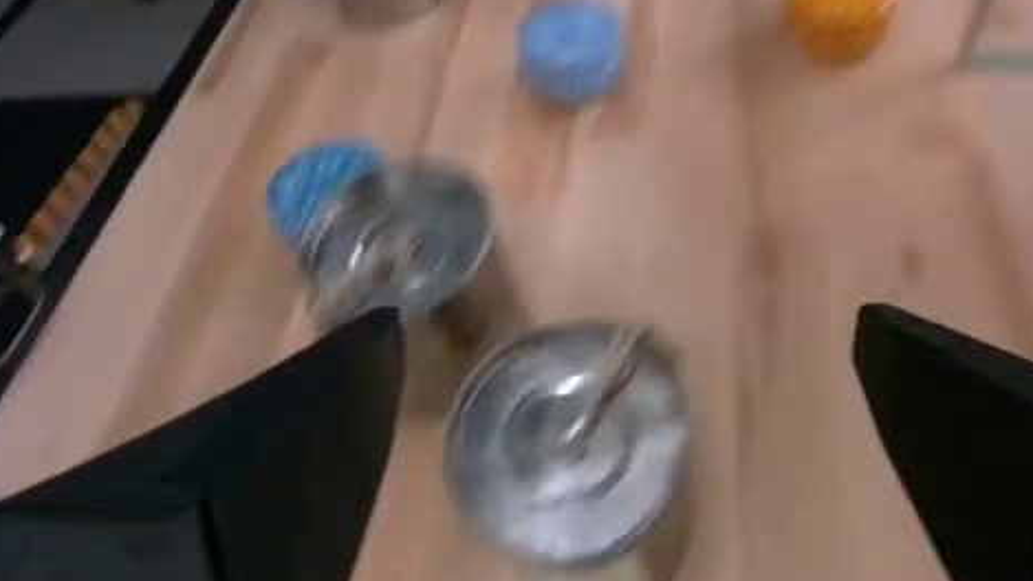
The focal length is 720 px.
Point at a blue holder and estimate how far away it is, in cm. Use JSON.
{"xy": [571, 29], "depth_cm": 41.0}
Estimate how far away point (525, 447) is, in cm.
21.8
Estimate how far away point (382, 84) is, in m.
0.462
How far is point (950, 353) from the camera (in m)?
0.087
